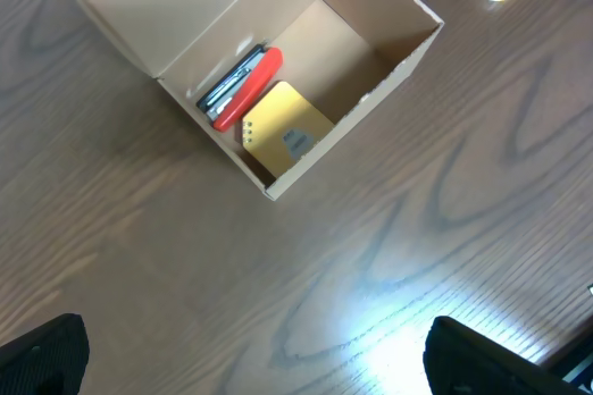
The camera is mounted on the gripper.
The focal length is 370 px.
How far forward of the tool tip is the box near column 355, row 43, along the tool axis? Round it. Approximately 35 cm.
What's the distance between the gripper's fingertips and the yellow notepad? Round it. Approximately 31 cm.
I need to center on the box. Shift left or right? Right.
